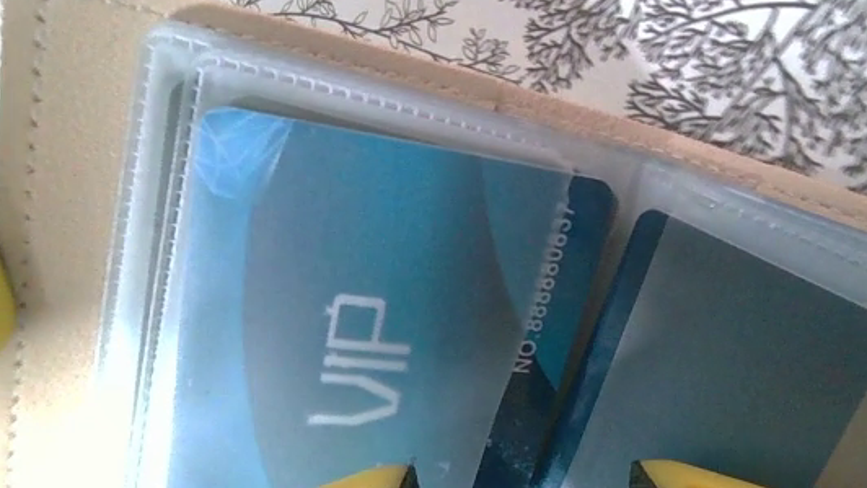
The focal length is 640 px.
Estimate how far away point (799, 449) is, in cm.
8.1
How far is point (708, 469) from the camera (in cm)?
8.9
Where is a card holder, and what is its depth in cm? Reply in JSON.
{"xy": [227, 77], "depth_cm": 7.2}
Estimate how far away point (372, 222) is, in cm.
8.0
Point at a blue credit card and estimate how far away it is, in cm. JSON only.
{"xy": [357, 283], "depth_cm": 8.2}
